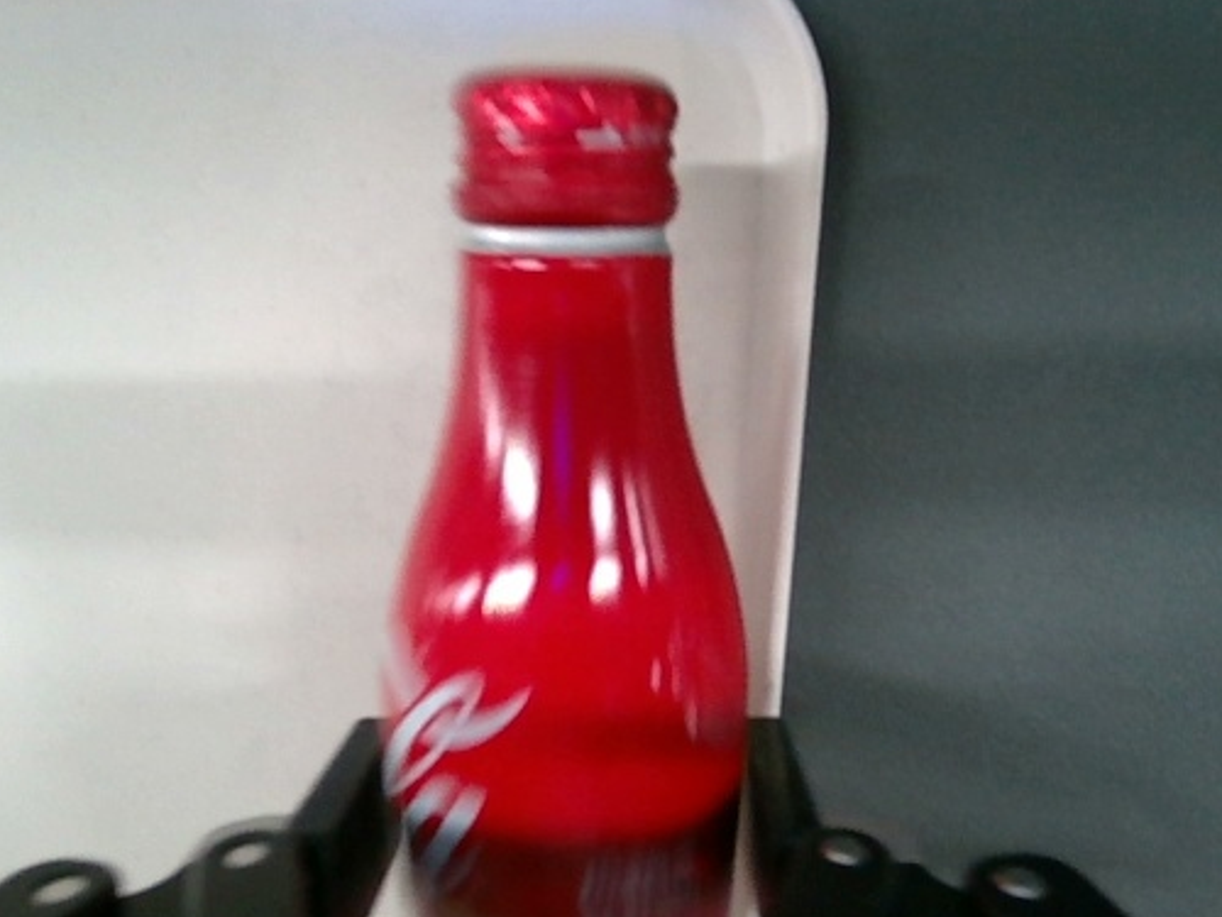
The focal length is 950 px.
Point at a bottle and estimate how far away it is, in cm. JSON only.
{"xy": [565, 681], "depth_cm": 10.3}
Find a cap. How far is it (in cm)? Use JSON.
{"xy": [565, 145], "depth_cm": 10.0}
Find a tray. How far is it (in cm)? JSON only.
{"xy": [142, 231], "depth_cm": 17.0}
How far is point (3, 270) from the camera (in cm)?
17.2
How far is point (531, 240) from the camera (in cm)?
10.2
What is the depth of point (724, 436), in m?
0.175
